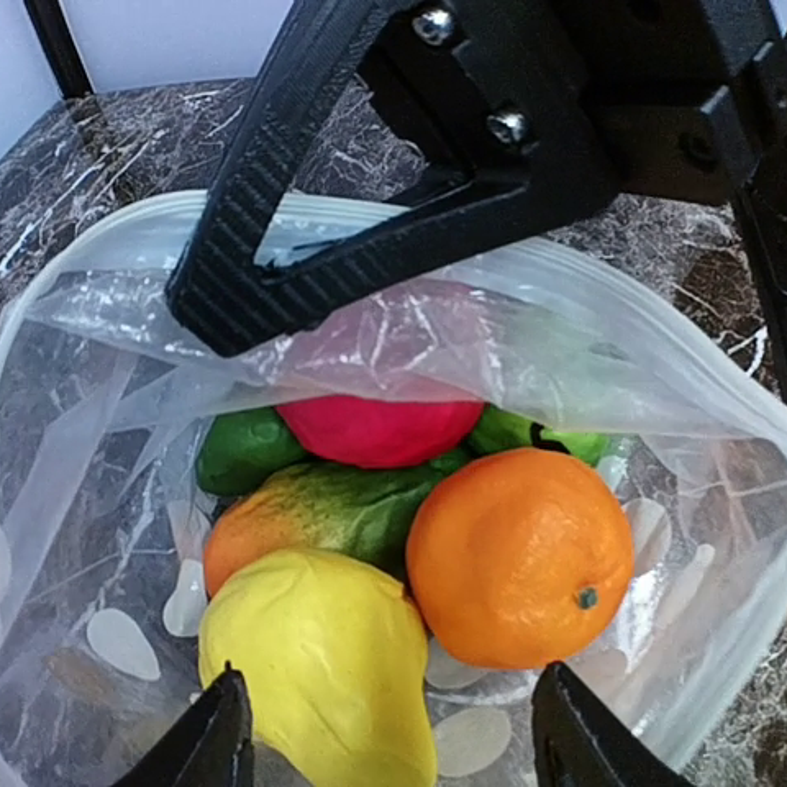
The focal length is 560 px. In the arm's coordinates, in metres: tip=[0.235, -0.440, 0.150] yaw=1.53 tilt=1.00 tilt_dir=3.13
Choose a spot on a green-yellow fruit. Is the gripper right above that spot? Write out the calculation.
Green-yellow fruit: pixel (320, 630)
Spot straight below the gripper: (404, 702)
Offset right in the image ≈ -0.020 m
Offset up in the image ≈ 0.018 m
Image right, in the arm's axes = (cos(yaw), sin(yaw)) = (cos(1.53), sin(1.53)) = (0.041, 0.999)
Image up, in the arm's axes = (-sin(yaw), cos(yaw)) = (-0.999, 0.041)
Move = offset right * image right + offset up * image up = -0.020 * (0.041, 0.999) + 0.018 * (-0.999, 0.041) = (-0.019, -0.019) m
Goal = tip + move = (0.235, -0.440) + (-0.019, -0.019) = (0.216, -0.459) m
Length of the move = sqrt((-0.019)^2 + (-0.019)^2) = 0.027 m
Lined up (within 0.02 m)? 0.027 >= 0.02, so no
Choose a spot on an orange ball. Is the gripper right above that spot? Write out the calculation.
Orange ball: pixel (520, 540)
Spot straight below the gripper: (404, 702)
Offset right in the image ≈ 0.032 m
Offset up in the image ≈ 0.040 m
Image right, in the arm's axes = (cos(yaw), sin(yaw)) = (cos(1.53), sin(1.53)) = (0.041, 0.999)
Image up, in the arm's axes = (-sin(yaw), cos(yaw)) = (-0.999, 0.041)
Move = offset right * image right + offset up * image up = 0.032 * (0.041, 0.999) + 0.040 * (-0.999, 0.041) = (-0.039, 0.034) m
Goal = tip + move = (0.235, -0.440) + (-0.039, 0.034) = (0.196, -0.406) m
Length of the move = sqrt((-0.039)^2 + 0.034^2) = 0.052 m
Lined up (within 0.02 m)? 0.052 >= 0.02, so no
